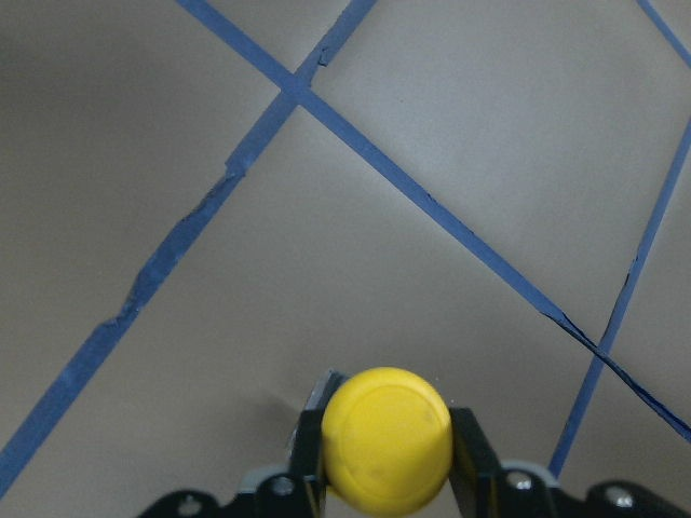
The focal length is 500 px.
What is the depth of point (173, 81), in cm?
21.6
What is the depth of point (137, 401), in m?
0.201
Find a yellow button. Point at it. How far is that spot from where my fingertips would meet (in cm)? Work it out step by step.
Where the fingertips would meet: at (384, 439), depth: about 16.0 cm
Yellow button: at (387, 421), depth: about 14.1 cm
Forward = object depth - fingertip depth = 14.1 - 16.0 = -1.9 cm
Right of the fingertips: about -0.1 cm
Down from the fingertips: about -1.2 cm
Total distance = sqrt(forward^2 + right^2 + down^2) = sqrt((-1.9)^2 + (-0.1)^2 + (-1.2)^2) = 2.2 cm
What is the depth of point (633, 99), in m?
0.341
